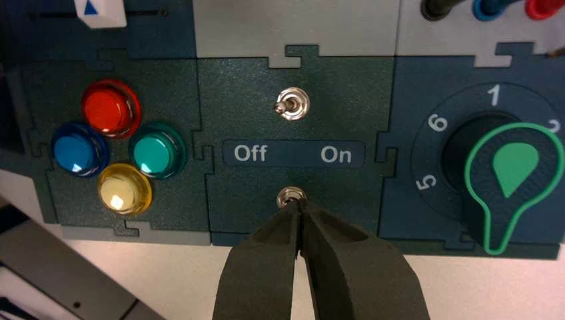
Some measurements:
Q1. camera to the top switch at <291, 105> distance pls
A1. 0.145 meters

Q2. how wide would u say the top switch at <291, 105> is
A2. 0.017 meters

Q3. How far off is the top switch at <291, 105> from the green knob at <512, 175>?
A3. 0.105 meters

